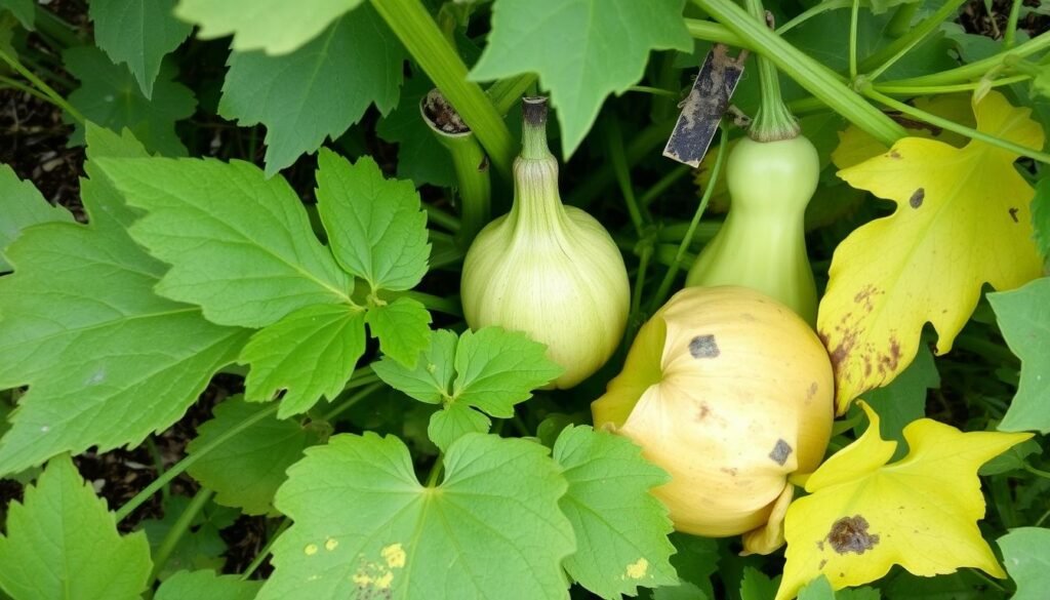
the broad green leaf at column 229, row 239 depth (from camera) ... 81.8 centimeters.
spatial distance the gourd fruit at column 548, row 266 to the yellow leaf at column 927, row 249 ... 23.1 centimeters.
farther from viewpoint the yellow leaf at column 927, row 249 vs point column 498, row 56 ... The yellow leaf at column 927, row 249.
the broad green leaf at column 229, row 239 distance from the thick green stem at column 461, row 163 ... 17.6 centimeters.
straight-line distance point column 301, row 297 to point column 98, row 261 ... 12.3 centimeters.
